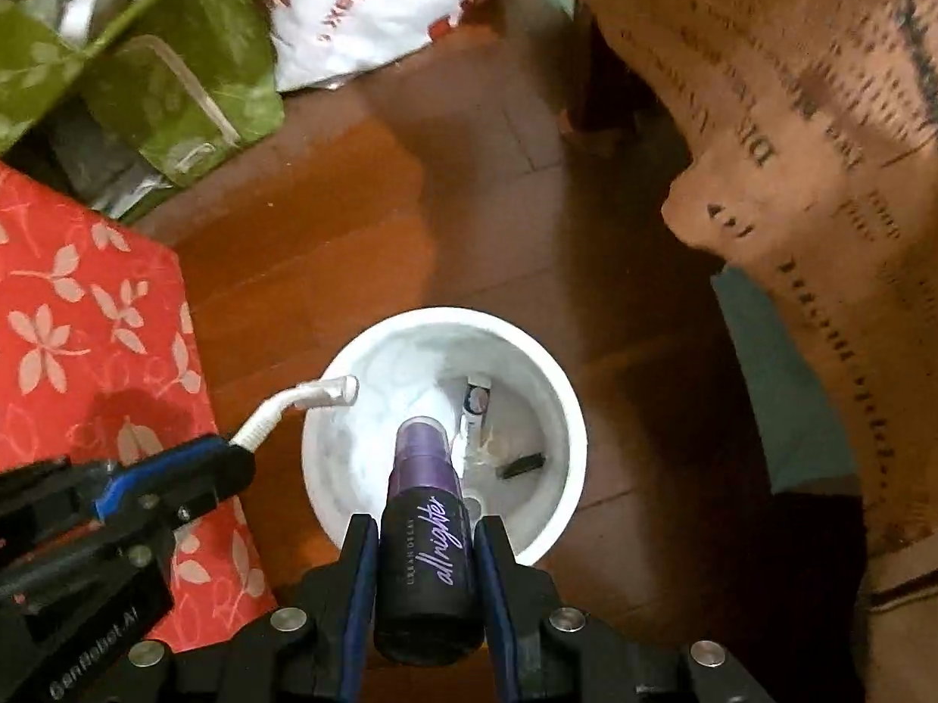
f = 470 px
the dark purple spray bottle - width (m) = 0.02
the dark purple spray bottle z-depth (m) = 0.09
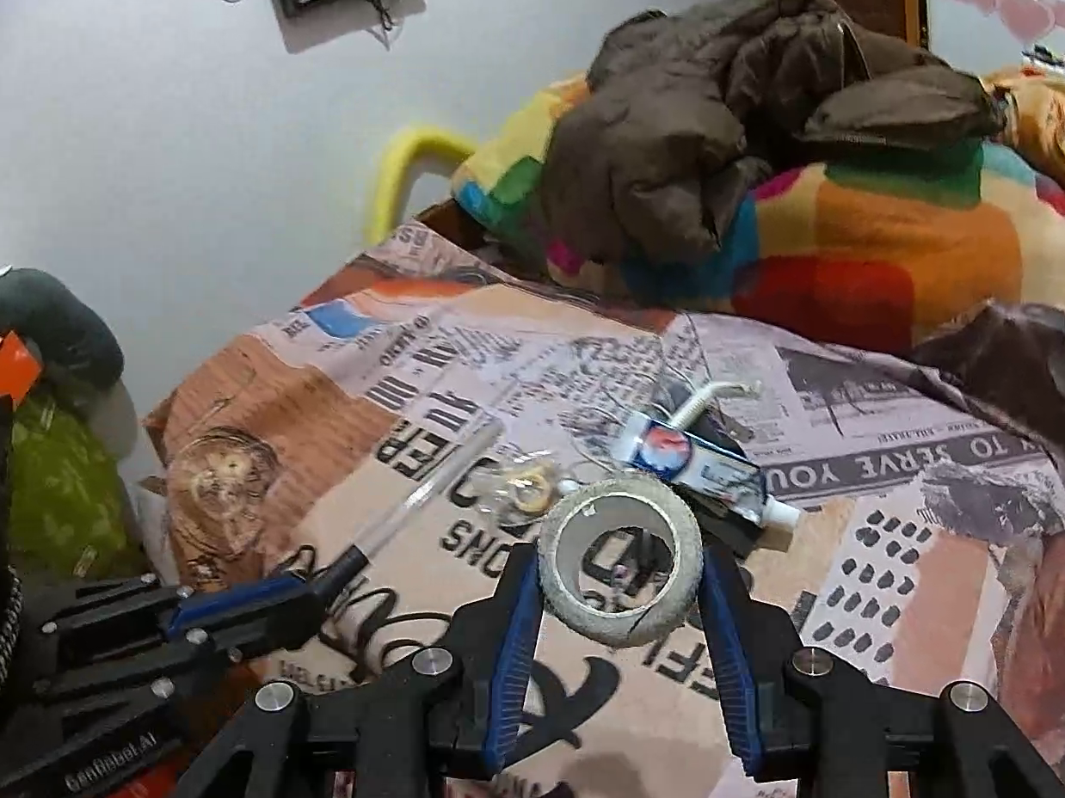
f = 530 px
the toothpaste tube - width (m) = 0.03
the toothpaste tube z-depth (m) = 0.27
